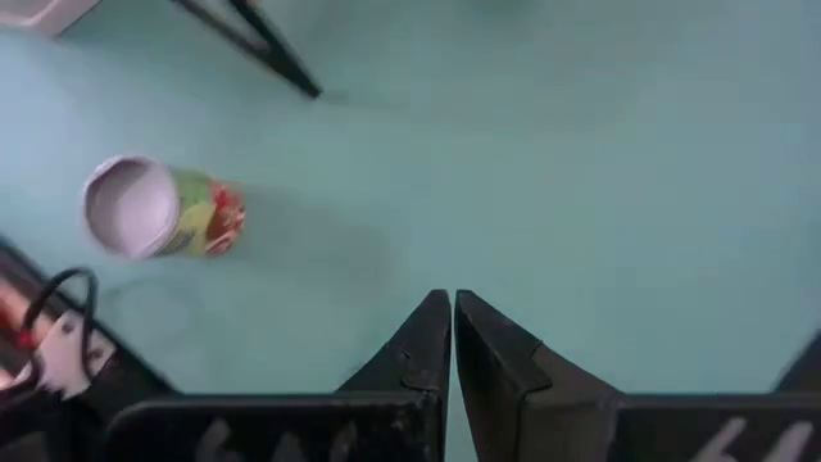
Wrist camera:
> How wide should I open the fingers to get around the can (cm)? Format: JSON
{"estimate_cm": 5.5}
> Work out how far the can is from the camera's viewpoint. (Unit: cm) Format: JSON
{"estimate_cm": 25.0}
